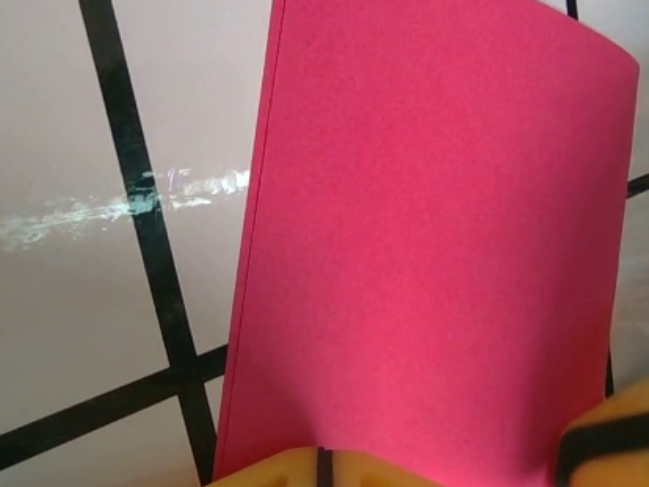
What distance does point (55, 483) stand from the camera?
2.86 inches

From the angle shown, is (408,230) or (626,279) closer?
(408,230)

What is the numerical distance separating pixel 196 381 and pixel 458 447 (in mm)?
56

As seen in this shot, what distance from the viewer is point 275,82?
8.8cm

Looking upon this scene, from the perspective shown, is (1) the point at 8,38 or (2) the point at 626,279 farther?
(2) the point at 626,279

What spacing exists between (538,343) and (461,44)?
0.062 meters

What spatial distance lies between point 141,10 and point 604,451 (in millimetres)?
116

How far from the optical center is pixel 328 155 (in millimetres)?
94

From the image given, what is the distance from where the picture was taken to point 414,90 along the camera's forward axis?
0.341 feet

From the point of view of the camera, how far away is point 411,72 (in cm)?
10.3

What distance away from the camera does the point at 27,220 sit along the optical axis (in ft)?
0.227

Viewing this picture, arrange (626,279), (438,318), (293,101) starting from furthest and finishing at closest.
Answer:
(626,279) → (438,318) → (293,101)

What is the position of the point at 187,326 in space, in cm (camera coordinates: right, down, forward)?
(-1.8, 1.1, 8.2)

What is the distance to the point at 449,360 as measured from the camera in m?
0.112

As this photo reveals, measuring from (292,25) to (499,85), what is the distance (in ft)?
0.153

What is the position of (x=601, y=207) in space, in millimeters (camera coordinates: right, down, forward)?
(62, -8, 140)

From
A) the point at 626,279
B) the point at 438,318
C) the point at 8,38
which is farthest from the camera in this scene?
the point at 626,279

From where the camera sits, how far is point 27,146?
0.069m

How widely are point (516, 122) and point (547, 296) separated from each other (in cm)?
3.7

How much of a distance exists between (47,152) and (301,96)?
37 mm

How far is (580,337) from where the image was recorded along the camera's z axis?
5.45 inches

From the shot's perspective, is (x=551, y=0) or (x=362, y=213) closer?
(x=362, y=213)

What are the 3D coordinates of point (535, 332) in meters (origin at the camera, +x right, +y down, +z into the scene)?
(0.044, 0.018, 0.128)
